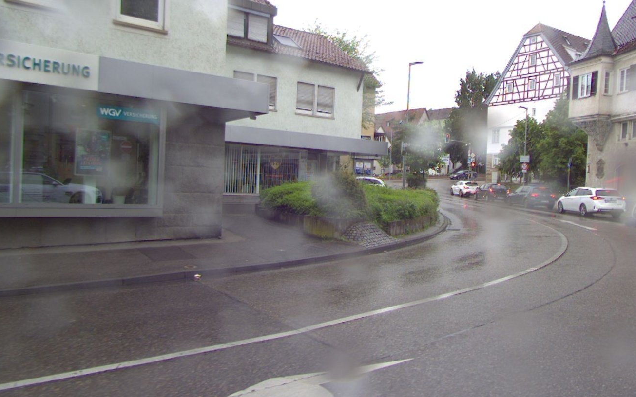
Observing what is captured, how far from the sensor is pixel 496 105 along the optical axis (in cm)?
6269

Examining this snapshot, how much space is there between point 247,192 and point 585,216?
16.9 metres

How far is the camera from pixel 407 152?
23086mm

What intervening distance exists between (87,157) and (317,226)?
18.9 feet

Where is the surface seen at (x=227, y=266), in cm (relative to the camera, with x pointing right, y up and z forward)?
(-162, -118, 864)

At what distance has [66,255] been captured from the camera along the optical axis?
8.63 metres

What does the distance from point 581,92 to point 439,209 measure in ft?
52.0

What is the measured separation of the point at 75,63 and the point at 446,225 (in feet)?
44.5

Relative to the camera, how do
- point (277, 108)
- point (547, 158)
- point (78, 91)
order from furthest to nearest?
point (547, 158)
point (277, 108)
point (78, 91)

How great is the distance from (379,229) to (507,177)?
5251cm

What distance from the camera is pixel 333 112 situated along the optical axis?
2394 cm

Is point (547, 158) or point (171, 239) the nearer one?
point (171, 239)

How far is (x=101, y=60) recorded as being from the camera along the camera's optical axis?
908 centimetres

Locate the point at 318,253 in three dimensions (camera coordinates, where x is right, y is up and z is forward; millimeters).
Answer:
(1, -1129, 10254)

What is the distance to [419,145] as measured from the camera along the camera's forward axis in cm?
2308

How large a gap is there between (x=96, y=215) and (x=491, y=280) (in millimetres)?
7643

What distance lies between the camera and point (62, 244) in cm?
931

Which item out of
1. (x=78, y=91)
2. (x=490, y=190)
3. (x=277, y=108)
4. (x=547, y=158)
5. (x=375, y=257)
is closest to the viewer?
(x=78, y=91)

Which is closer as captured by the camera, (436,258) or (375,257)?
(436,258)

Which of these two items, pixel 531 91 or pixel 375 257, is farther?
pixel 531 91

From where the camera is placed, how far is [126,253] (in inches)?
388

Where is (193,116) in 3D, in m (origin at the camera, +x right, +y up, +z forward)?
(-2.81, 1.79, 10.75)

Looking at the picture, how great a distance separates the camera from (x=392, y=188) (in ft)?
59.4
